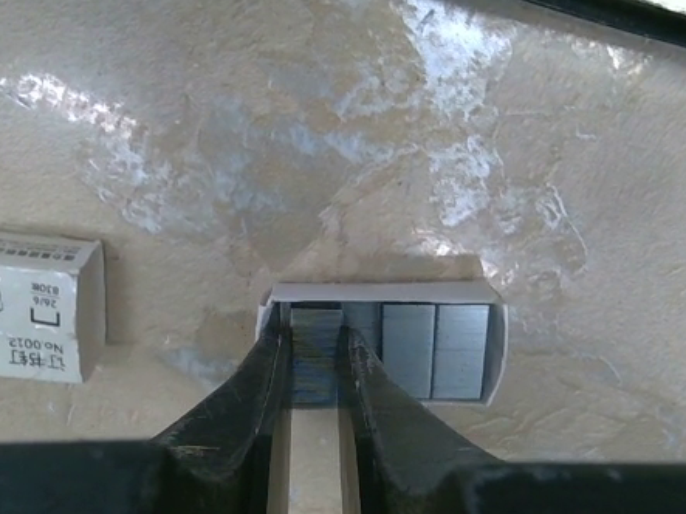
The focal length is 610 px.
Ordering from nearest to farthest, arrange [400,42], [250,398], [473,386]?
[250,398] → [400,42] → [473,386]

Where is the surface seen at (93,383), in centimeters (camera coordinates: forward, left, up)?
(16.3, 6.8, -3.5)

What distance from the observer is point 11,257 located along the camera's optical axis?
5.30 inches

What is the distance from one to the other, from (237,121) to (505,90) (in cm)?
6.1

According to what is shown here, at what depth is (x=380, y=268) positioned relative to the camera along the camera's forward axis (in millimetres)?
153

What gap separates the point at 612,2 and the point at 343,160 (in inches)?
2.46

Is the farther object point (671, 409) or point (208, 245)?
point (671, 409)

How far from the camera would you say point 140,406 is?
0.17m

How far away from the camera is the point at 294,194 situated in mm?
145

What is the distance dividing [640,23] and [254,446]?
10.6cm

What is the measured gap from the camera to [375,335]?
152 mm

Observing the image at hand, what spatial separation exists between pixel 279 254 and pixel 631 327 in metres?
0.09

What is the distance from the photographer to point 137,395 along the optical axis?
0.17m

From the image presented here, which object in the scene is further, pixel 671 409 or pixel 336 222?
pixel 671 409

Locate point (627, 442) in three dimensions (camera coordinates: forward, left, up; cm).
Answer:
(17.6, -8.2, -5.3)

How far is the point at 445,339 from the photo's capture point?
0.495 feet

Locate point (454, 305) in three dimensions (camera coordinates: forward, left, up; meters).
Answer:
(0.149, -0.027, -0.012)

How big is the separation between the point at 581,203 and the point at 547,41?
3.9 cm

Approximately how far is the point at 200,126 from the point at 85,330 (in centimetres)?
5.6

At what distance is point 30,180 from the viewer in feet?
0.47

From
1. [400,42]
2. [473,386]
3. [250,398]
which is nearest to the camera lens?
[250,398]

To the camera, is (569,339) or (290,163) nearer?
(290,163)

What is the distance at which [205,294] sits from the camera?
15.4cm
